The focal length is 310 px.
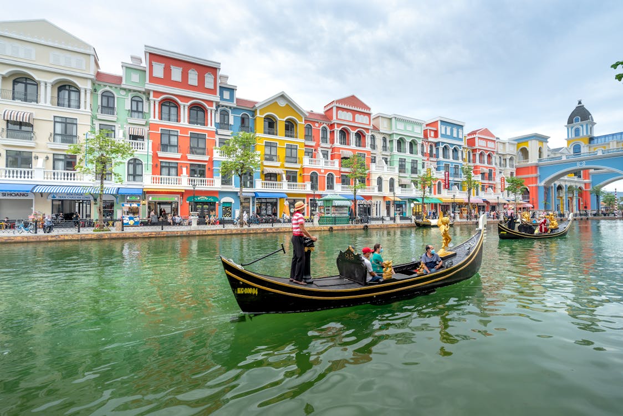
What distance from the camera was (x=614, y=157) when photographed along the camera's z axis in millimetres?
44344

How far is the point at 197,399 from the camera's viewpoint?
12.2 feet

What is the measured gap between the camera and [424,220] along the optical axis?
32219 millimetres

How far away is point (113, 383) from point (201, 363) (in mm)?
1105

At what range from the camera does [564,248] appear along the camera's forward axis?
16.5 metres

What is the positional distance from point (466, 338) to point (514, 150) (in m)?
66.3

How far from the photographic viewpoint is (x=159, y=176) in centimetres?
2731

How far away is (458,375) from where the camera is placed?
425 centimetres

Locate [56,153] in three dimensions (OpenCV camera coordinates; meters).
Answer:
(-21.05, -4.51, 25.36)

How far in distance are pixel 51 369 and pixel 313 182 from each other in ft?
105

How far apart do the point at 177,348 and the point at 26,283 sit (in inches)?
285

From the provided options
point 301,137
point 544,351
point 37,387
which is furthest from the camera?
point 301,137

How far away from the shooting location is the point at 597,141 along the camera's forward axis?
60094 mm

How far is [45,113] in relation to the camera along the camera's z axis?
25.1 metres

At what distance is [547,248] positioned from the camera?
16.8 m

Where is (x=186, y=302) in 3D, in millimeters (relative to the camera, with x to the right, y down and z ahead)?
(-3003, 2271, 7371)

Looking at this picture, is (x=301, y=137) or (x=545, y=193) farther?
(x=545, y=193)

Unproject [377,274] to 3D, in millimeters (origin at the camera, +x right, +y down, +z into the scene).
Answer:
(1585, 1599, 7344)

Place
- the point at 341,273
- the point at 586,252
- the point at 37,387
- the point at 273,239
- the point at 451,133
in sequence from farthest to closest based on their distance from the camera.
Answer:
1. the point at 451,133
2. the point at 273,239
3. the point at 586,252
4. the point at 341,273
5. the point at 37,387

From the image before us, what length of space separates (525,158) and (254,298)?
6953 cm

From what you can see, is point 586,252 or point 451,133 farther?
point 451,133

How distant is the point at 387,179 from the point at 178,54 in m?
27.4

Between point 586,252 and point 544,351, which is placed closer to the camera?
point 544,351
